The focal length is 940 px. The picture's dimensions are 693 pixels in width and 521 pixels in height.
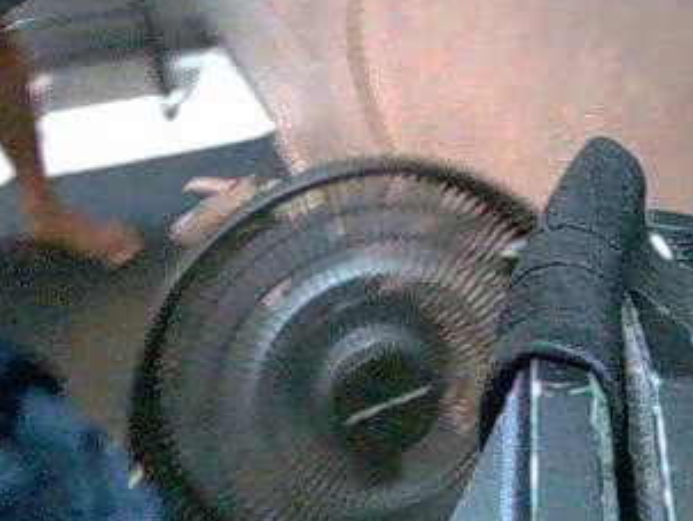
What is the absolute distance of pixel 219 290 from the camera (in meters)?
0.599

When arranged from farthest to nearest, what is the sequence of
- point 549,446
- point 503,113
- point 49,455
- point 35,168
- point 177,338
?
point 35,168 → point 503,113 → point 177,338 → point 49,455 → point 549,446

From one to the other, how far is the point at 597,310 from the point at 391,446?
56.9cm

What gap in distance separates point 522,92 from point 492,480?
0.759 metres

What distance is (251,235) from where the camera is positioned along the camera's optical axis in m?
0.595

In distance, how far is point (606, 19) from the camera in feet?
2.128

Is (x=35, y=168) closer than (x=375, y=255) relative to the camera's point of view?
No

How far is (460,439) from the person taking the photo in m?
0.659

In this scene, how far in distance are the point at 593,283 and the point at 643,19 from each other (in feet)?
1.863

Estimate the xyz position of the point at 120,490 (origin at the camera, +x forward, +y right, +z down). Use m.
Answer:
(0.501, -0.111, 0.115)

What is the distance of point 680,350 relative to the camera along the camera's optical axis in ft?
0.260

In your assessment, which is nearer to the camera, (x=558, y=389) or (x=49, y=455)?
(x=558, y=389)

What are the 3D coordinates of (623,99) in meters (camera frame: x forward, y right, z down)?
(0.654, 0.199, -0.116)

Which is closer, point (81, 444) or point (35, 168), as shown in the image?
point (81, 444)

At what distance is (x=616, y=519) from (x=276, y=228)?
53.7 centimetres

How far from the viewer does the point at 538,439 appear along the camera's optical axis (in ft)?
0.237

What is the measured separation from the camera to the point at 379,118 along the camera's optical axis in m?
1.151

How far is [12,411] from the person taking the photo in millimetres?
484

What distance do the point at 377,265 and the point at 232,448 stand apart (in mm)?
148

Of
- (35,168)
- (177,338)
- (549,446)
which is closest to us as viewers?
(549,446)

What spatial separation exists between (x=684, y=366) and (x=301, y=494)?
0.580 m

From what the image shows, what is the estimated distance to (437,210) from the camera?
2.050 ft

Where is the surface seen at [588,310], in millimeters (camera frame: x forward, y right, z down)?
(86, 23, 5)
